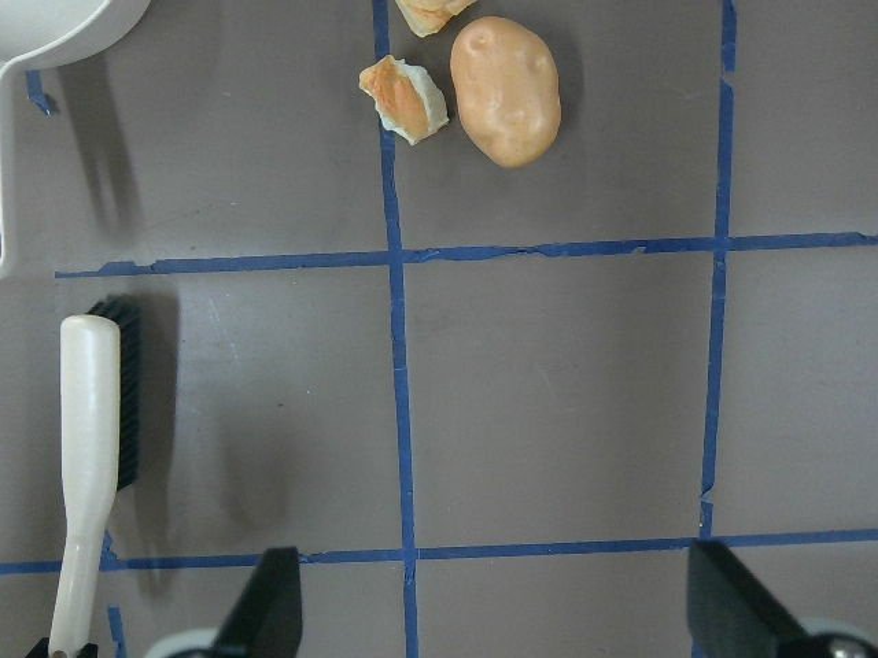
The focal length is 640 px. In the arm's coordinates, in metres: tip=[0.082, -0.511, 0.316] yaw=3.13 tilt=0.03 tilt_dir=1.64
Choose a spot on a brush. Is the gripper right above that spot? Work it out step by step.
Brush: pixel (99, 339)
Going straight down, the gripper lands at: (457, 347)
Offset right in the picture ≈ -0.247 m
Offset up in the picture ≈ 0.018 m
Picture right, in the arm's axes = (cos(yaw), sin(yaw)) = (cos(3.13), sin(3.13)) = (-1.000, 0.012)
Picture up, in the arm's axes = (-sin(yaw), cos(yaw)) = (-0.012, -1.000)
Move = offset right × picture right + offset up × picture up = -0.247 × (-1.000, 0.012) + 0.018 × (-0.012, -1.000) = (0.247, -0.021) m
Target = tip + move = (0.082, -0.511) + (0.247, -0.021) = (0.329, -0.532) m
Distance to move = √(0.247² + (-0.021)²) = 0.248 m
Lined up (within 0.02 m)? 0.248 ≥ 0.02, so no
